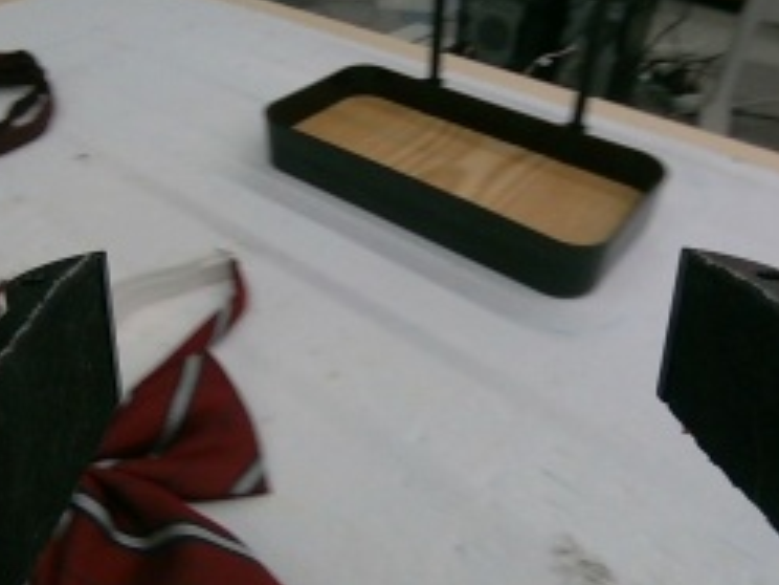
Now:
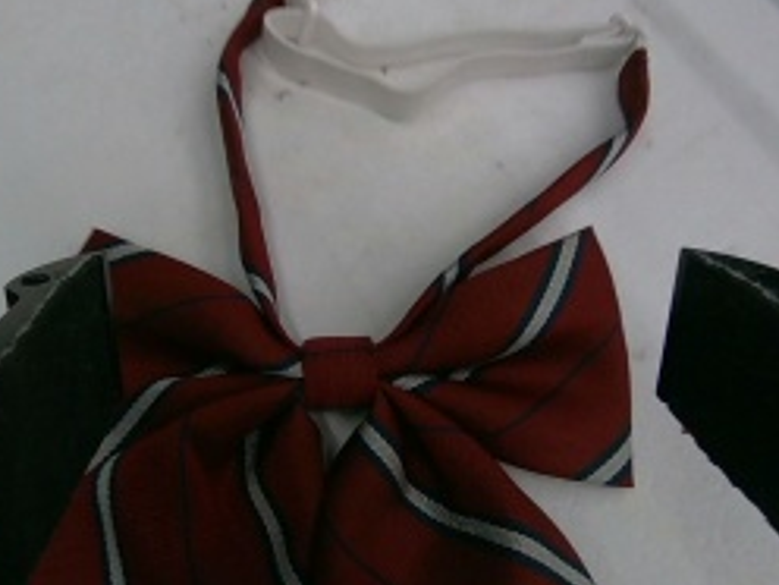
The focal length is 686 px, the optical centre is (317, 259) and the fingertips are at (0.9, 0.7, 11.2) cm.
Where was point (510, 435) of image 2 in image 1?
[179, 478]
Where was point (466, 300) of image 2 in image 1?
[131, 409]
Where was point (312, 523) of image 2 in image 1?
[49, 570]
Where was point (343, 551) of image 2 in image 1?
[77, 582]
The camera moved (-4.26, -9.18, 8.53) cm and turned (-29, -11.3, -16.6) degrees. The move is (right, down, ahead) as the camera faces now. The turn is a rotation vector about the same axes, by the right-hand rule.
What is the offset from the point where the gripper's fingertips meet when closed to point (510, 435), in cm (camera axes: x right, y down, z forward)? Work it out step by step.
Match in image 1: (179, 478)
Lens distortion: small
With the camera's turn undone = (179, 478) rotated by (29, 11.3, 16.6) degrees = (314, 98)
Shift in y = 98 - 435 = -337 px
Pixels from centre = 98 - 259 = -161 px
Depth = (focal length * move down - pixels from centre * move ahead) / shift = (686 * (-9.18) - (-161) * 8.53) / (-337) = (-6297.48 - (-1373.33)) / (-337) = -4924.15 / (-337) = 14.6 cm
Right of the camera = (x - centre x) * depth / focal length = (510 - 317) * 14.6 / 686 = 4.1 cm
Down from the camera = (y - centre y) * depth / focal length = (435 - 259) * 14.6 / 686 = 3.7 cm
From the fingertips = (right, down, depth) - fingertips = (4.1, 3.7, 14.6) - (0.9, 0.7, 11.2) = (3.2, 3.0, 3.4) cm
Between the fingers? no
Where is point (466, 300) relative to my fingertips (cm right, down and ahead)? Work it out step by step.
Match in image 1: (131, 409)
Lens distortion: small
With the camera's turn undone = (131, 409) rotated by (29, 11.3, 16.6) degrees = (284, 18)
Shift in y = 18 - 300 = -282 px
Pixels from centre = 18 - 259 = -241 px
Depth = (focal length * move down - pixels from centre * move ahead) / shift = (686 * (-9.18) - (-241) * 8.53) / (-282) = (-6297.48 - (-2055.73)) / (-282) = -4241.75 / (-282) = 15.0 cm
Right of the camera = (x - centre x) * depth / focal length = (466 - 317) * 15.0 / 686 = 3.3 cm
Down from the camera = (y - centre y) * depth / focal length = (300 - 259) * 15.0 / 686 = 0.9 cm
From the fingertips = (right, down, depth) - fingertips = (3.3, 0.9, 15.0) - (0.9, 0.7, 11.2) = (2.4, 0.2, 3.8) cm
Between the fingers? no
